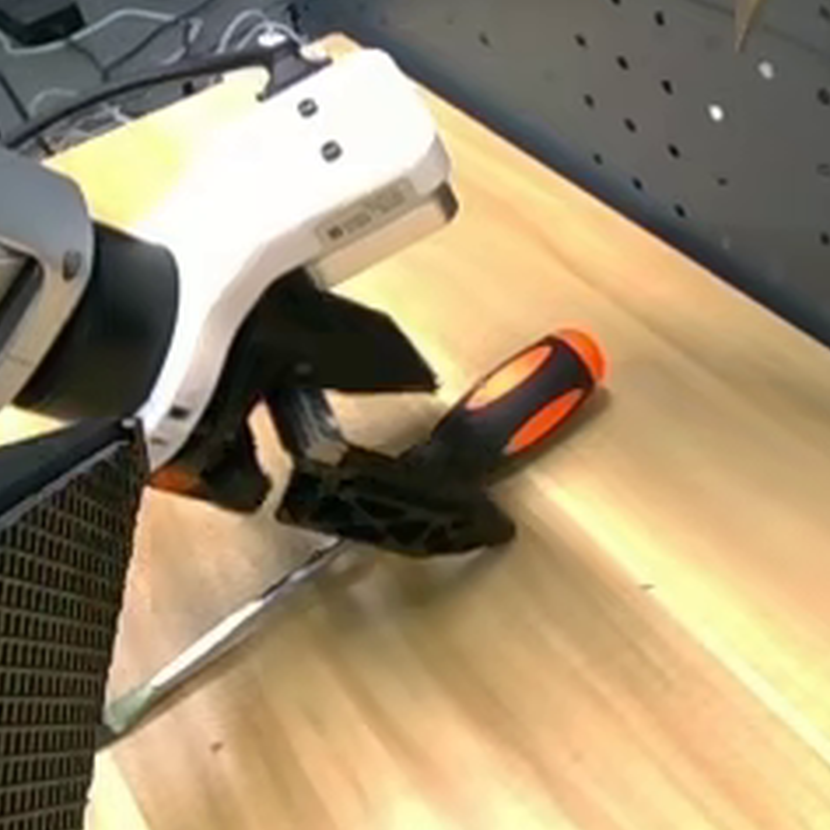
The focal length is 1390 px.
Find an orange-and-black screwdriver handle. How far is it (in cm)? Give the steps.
Pixel: (530, 400)
Opposite edges: (486, 379), (548, 441)
Size in pixels = sqrt((548 - 486)^2 + (441 - 379)^2) = 88 px
Physical size ≈ 2.7 cm
Distance from the camera = focal length * physical size / size in pixels = 1390 * 2.7 / 88 = 42.6 cm
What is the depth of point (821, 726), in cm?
35.0
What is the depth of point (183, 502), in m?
0.449
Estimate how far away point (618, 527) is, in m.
0.414
